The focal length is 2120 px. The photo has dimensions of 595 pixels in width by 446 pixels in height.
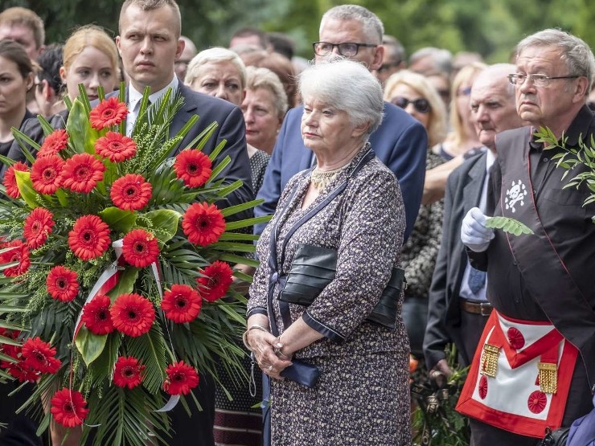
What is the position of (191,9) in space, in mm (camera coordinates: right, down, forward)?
(-1357, -2745, 27267)

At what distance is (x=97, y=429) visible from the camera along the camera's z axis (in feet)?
31.5

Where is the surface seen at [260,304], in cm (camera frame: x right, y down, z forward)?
(-16, 36, 941)

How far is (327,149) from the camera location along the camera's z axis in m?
9.25

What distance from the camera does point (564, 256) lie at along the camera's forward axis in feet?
31.5

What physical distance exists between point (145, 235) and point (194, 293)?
1.07ft

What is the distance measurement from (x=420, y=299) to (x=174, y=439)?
347 centimetres

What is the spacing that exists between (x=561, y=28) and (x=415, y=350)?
122 inches

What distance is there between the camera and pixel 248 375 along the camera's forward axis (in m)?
12.1

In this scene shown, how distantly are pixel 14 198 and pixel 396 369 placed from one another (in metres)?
2.03

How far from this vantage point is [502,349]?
10187 mm

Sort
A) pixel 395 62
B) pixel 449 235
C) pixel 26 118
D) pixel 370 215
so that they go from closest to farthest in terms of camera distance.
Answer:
pixel 370 215, pixel 449 235, pixel 26 118, pixel 395 62

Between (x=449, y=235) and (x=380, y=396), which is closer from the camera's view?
(x=380, y=396)

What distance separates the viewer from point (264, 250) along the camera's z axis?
9492 mm

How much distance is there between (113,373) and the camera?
9101mm

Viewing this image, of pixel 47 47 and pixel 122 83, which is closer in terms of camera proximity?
pixel 122 83

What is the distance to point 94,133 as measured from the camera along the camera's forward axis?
9.64 meters

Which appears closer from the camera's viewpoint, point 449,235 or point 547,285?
point 547,285

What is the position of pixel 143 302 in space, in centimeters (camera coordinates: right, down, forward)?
(-65, 34, 898)

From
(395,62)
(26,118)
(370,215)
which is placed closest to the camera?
(370,215)

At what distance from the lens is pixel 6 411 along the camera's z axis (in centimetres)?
1072

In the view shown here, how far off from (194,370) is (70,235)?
0.80 m

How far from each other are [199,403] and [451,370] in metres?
2.35
